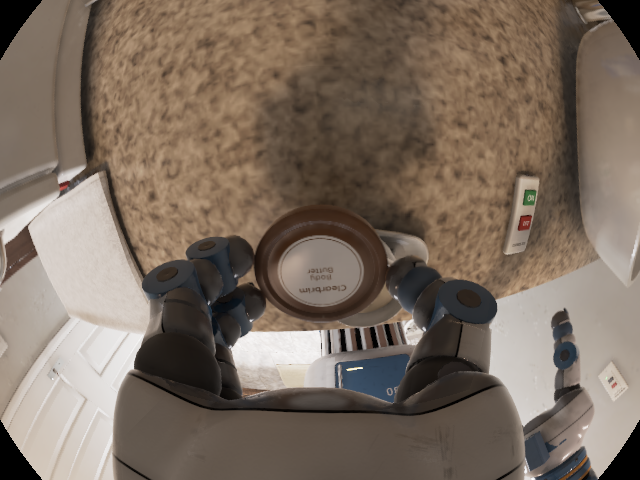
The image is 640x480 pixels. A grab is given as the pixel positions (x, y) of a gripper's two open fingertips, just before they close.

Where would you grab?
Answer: [[501, 215], [531, 229]]

